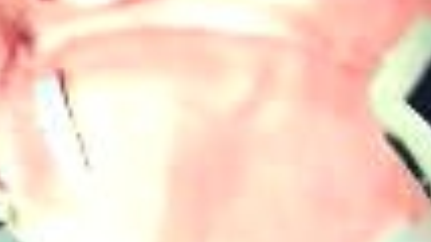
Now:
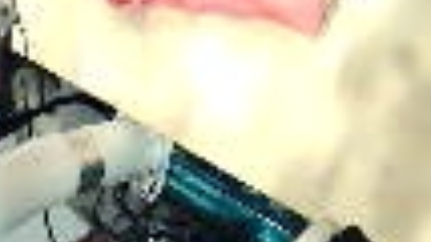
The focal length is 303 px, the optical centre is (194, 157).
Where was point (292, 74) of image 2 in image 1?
out of view
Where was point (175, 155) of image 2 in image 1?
out of view
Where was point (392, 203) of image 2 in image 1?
out of view
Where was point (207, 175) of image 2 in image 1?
out of view
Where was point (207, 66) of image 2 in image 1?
out of view
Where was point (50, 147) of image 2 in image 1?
out of view
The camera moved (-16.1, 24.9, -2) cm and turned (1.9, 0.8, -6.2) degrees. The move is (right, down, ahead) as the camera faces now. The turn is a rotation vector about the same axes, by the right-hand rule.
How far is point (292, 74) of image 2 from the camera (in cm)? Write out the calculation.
Same point in image 1: out of view, so can't triangulate
Depth by eye: about 31.2 cm
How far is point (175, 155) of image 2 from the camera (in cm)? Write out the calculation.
Same point in image 1: out of view, so can't triangulate
Depth by eye: about 49.8 cm
